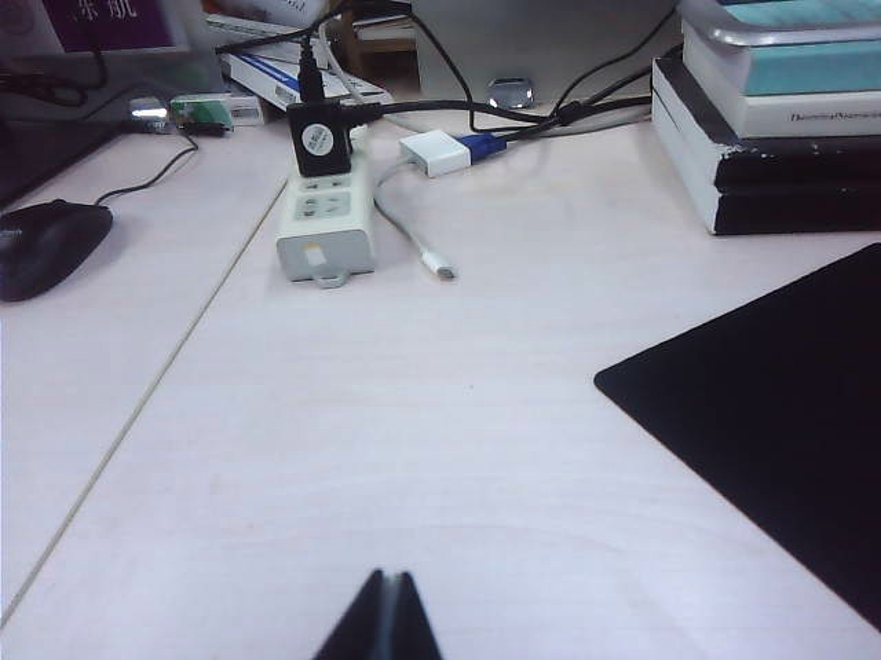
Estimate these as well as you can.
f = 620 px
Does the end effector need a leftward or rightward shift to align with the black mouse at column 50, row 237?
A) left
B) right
A)

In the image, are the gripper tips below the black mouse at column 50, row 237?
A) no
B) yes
B)

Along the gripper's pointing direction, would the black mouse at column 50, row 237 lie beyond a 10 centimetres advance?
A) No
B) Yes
B)

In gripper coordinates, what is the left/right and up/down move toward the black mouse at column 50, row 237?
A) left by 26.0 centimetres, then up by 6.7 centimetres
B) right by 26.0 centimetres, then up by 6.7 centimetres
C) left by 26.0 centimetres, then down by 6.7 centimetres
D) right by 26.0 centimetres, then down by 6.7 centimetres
C)

